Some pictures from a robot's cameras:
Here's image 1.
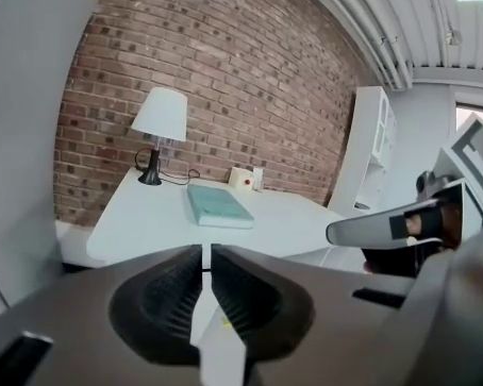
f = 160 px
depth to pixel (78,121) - 42.0 cm
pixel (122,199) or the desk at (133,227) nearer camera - the desk at (133,227)
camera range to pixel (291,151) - 111.1 cm
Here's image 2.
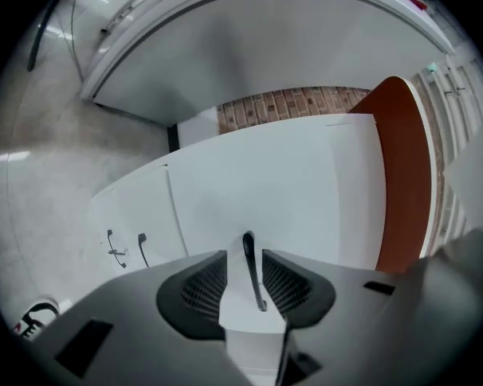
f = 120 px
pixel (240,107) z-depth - 58.5 cm
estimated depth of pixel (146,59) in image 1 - 47.0 cm
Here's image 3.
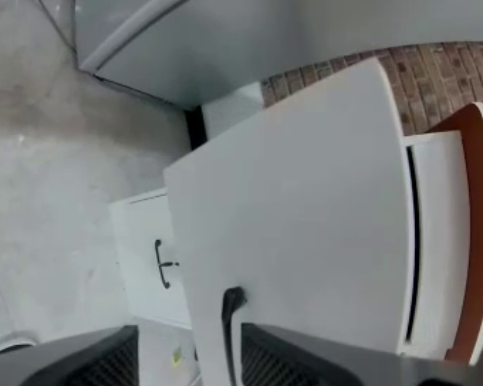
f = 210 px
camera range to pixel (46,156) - 35.1 cm
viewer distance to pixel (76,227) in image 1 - 55.7 cm
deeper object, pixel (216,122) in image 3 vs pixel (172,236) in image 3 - pixel (216,122) in image 3
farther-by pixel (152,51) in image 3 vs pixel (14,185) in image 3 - 20.0 cm
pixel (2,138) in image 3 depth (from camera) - 26.3 cm
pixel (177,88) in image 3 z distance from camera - 69.7 cm
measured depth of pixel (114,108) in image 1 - 48.8 cm
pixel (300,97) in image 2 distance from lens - 50.5 cm
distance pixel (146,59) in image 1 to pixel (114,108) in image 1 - 27.2 cm
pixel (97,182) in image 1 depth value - 55.9 cm
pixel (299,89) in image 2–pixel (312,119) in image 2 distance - 68.4 cm
